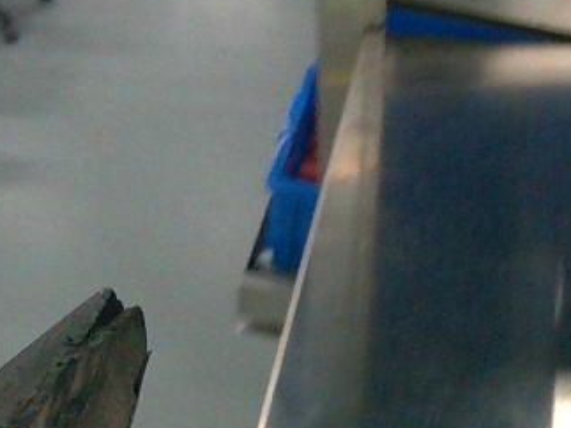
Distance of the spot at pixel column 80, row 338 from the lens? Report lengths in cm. It's 9 cm away.
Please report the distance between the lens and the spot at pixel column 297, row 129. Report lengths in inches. It's about 43 in away.
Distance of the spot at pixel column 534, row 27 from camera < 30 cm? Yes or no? no
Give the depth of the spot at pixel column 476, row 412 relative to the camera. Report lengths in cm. It's about 34 cm away.
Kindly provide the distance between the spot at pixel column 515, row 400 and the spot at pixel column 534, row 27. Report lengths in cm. About 44 cm, straight-line.
